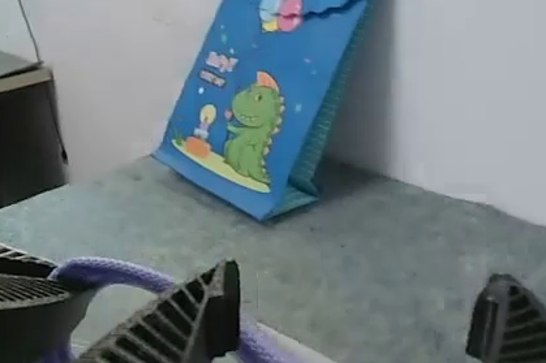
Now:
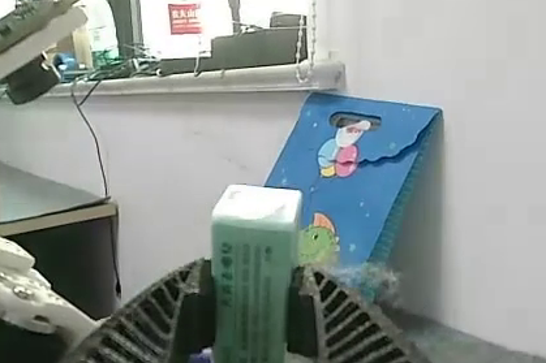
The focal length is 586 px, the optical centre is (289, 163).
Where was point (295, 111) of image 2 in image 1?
out of view
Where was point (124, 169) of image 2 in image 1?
[54, 31]
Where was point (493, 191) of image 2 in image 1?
[444, 42]
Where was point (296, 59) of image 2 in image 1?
out of view
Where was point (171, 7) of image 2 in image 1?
out of view
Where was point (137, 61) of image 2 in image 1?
out of view
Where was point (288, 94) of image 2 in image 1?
out of view
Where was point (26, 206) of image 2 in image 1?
out of view
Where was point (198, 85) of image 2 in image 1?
out of view
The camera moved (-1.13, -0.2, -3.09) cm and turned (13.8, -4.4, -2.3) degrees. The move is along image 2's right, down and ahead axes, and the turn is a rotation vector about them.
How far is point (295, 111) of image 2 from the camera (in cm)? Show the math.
Match in image 1: out of view, so can't triangulate
Depth by eye ≈ 72.0 cm
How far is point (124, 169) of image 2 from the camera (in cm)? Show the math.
Match in image 1: (54, 31)
Lens distortion: small
Without the rotation = (54, 31) rotated by (-13.8, 4.4, 2.3) degrees = (113, 168)
Disparity in x = 113 − 124 = -11 px
Pixels from centre = 113 − 289 = -176 px
Depth = (focal length × move right − pixels from centre × move ahead) / disparity = (586 × (-1.13) − (-176) × (-3.09)) / (-11) = (-662.18 − 543.84) / (-11) = -1206.02 / (-11) = 109.6 cm
